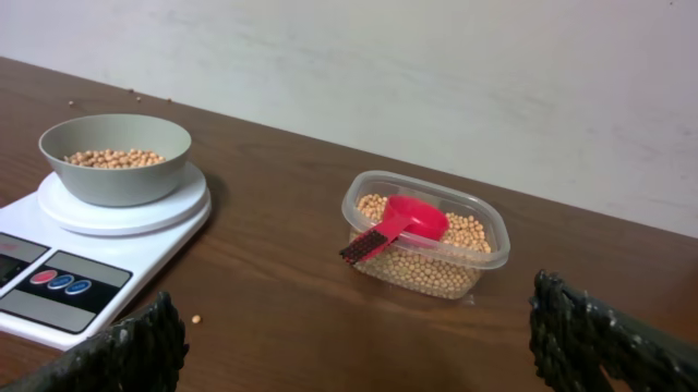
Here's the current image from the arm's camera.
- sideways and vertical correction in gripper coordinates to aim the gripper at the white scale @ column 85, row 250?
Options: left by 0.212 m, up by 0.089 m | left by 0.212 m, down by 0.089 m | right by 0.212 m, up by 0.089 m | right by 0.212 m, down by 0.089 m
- left by 0.212 m, down by 0.089 m
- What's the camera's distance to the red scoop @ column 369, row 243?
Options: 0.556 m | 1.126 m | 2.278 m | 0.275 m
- 0.275 m
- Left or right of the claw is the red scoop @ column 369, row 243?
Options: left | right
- right
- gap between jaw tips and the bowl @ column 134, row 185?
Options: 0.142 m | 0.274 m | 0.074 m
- 0.274 m
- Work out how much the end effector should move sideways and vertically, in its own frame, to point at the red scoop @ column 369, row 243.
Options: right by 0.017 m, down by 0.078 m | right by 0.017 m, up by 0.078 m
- right by 0.017 m, down by 0.078 m
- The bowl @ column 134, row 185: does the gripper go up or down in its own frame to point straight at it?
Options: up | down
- down
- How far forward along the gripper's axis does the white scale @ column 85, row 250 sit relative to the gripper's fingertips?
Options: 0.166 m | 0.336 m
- 0.166 m
